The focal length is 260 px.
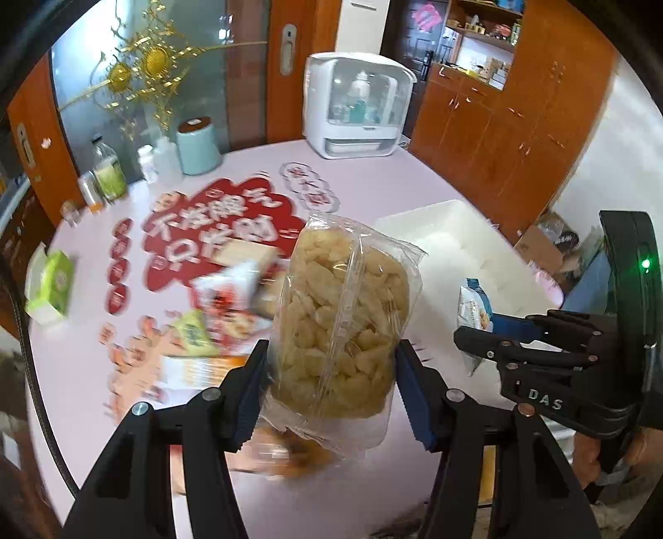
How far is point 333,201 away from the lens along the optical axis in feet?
1.733

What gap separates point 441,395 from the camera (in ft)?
0.248

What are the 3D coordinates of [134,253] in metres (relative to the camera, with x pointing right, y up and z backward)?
(-0.385, 0.053, -0.391)

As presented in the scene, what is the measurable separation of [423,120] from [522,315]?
7.067 feet

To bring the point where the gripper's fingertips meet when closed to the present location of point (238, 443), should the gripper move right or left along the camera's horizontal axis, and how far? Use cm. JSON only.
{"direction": "left", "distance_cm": 2.8}

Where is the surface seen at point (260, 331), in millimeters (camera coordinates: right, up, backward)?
(-85, -63, -302)

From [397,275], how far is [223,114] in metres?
0.735

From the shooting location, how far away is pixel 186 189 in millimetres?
514

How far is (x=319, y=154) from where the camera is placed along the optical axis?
0.651m

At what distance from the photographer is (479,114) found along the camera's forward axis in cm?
136.2

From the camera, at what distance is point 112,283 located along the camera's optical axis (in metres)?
0.348

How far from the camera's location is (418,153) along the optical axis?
2087 millimetres

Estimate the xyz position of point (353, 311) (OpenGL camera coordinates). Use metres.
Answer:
(0.010, -0.013, -0.110)

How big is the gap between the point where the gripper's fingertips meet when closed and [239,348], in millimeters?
218

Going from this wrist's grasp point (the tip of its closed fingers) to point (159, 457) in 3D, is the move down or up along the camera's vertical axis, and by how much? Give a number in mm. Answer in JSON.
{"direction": "down", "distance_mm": 19}

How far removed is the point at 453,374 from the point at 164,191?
71.8 cm

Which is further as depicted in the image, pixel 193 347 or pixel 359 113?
pixel 359 113

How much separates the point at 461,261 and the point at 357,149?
41.1 cm

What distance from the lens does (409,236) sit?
0.453 metres

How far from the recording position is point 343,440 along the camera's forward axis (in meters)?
0.116

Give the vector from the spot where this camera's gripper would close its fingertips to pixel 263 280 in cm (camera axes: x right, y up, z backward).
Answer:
(-9.5, 3.5, -22.6)

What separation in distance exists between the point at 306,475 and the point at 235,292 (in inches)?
9.64

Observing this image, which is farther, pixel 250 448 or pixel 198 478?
pixel 250 448

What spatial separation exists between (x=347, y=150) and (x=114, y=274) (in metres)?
0.630

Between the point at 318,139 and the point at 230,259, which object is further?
the point at 318,139

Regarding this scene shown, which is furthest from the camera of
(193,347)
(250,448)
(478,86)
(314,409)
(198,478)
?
(478,86)

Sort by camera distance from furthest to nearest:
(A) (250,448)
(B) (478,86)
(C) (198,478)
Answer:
(B) (478,86) → (A) (250,448) → (C) (198,478)
